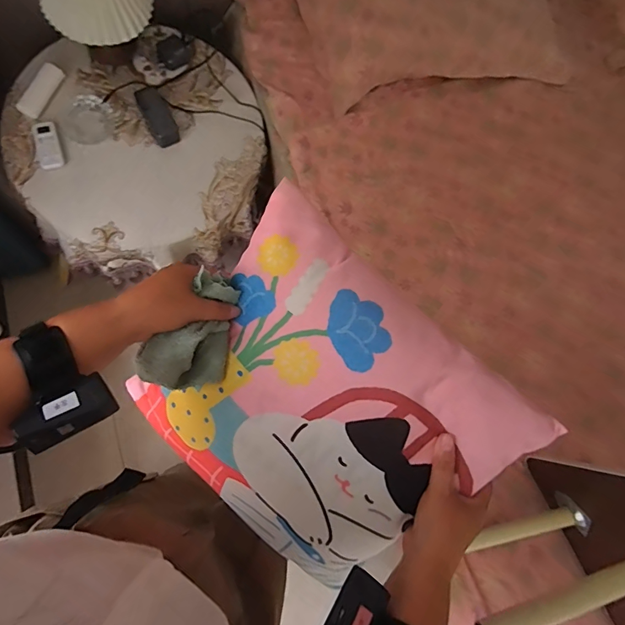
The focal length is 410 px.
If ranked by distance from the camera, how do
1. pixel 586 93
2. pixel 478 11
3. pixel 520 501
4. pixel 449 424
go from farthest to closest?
1. pixel 586 93
2. pixel 478 11
3. pixel 520 501
4. pixel 449 424

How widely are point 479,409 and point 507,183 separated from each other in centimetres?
87.0

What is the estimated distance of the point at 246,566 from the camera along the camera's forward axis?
1.953 ft

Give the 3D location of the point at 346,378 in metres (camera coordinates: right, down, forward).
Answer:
(0.032, 0.063, 0.408)

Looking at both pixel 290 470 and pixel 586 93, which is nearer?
pixel 290 470

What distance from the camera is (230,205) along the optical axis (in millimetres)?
988

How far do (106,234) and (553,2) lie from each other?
5.120ft

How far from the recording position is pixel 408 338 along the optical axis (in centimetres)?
41.8

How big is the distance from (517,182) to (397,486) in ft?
3.16

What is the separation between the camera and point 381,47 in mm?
990

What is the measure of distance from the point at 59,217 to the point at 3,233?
497 millimetres

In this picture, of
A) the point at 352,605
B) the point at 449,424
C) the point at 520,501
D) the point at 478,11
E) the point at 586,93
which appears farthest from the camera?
the point at 586,93

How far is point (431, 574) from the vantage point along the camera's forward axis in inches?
15.34

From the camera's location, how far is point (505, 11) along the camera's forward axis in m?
1.04

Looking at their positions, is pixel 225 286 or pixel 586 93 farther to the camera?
pixel 586 93

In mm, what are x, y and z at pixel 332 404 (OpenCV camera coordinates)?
(19, 90, 413)

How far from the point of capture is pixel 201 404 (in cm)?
44.9

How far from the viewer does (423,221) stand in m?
1.01

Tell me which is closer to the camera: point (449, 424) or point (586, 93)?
point (449, 424)

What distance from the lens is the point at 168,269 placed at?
0.40 m

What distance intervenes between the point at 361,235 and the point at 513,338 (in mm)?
411

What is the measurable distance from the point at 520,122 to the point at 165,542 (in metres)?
1.29

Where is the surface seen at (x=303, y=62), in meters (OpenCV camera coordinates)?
(-0.025, -0.657, 1.058)
